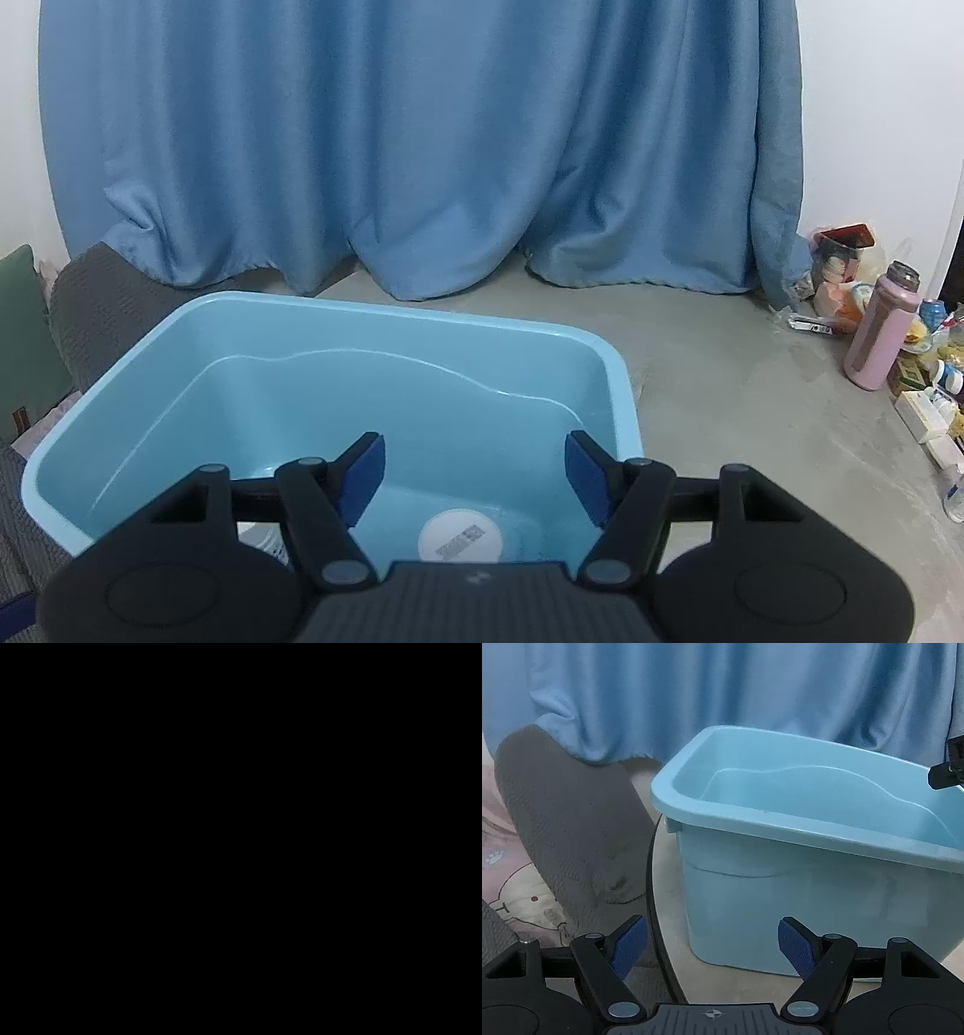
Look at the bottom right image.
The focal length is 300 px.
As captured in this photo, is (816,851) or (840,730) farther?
(840,730)

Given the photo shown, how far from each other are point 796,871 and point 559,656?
0.828 metres

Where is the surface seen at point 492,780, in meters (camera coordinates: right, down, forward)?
(-0.867, -0.231, 0.902)

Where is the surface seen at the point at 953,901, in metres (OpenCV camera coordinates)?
(0.174, 0.046, 0.178)

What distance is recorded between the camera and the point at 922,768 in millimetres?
319

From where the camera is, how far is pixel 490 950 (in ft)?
1.372

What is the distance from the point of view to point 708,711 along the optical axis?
78.1 cm

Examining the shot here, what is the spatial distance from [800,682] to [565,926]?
3.008 ft

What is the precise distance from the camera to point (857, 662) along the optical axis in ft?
1.911

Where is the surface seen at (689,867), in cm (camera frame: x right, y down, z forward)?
(-2.2, 1.9, 20.6)

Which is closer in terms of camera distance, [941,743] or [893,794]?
[893,794]

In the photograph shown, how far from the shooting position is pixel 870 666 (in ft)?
1.996

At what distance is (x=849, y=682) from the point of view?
0.607 m

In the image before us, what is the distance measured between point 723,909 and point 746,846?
0.064 metres

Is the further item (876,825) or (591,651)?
(591,651)

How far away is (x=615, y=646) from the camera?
0.653 meters

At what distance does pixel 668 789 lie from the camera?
0.183 m

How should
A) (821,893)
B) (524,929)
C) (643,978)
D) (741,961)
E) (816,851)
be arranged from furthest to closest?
(524,929)
(643,978)
(741,961)
(821,893)
(816,851)

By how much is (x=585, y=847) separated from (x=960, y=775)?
0.727m

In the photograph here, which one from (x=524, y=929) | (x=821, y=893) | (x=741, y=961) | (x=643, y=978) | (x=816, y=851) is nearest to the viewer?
(x=816, y=851)

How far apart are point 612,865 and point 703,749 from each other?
0.573 meters

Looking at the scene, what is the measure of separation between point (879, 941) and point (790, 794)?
206mm

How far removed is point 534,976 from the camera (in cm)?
6.5
